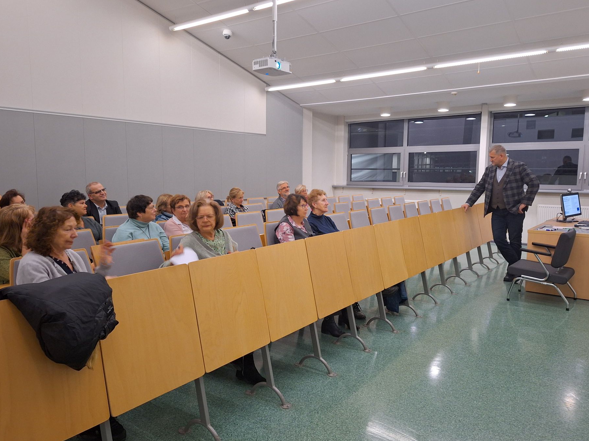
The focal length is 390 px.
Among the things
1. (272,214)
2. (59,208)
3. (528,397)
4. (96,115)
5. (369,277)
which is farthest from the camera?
(96,115)

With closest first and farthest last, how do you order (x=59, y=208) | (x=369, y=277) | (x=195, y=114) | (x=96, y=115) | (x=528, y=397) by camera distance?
(x=59, y=208) → (x=528, y=397) → (x=369, y=277) → (x=96, y=115) → (x=195, y=114)

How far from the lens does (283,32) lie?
6.63 m

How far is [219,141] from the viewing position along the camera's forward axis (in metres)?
8.13

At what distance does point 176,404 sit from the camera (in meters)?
2.45

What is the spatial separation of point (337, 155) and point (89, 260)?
9569 millimetres

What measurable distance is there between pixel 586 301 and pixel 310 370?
3603 mm

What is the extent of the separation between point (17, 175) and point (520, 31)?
7515 millimetres

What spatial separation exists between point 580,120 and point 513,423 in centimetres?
837

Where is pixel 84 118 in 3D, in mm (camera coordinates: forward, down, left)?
(5984, -1597, 3273)

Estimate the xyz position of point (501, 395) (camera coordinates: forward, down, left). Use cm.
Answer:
(255, 113, -134)

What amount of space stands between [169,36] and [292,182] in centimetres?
450

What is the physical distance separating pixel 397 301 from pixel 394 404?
65.3 inches

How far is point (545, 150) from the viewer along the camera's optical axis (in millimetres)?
8670

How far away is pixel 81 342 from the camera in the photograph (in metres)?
1.41

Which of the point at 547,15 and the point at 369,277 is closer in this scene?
the point at 369,277

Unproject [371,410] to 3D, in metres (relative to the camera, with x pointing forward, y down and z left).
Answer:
(2.37, 1.15, -0.46)

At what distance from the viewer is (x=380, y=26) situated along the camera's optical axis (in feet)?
20.1

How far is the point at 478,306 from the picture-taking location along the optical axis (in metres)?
4.30

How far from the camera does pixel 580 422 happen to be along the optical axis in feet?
7.53

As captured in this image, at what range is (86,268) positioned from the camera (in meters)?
2.45

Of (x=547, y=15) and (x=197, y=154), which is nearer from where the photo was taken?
(x=547, y=15)

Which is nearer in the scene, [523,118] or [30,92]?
[30,92]
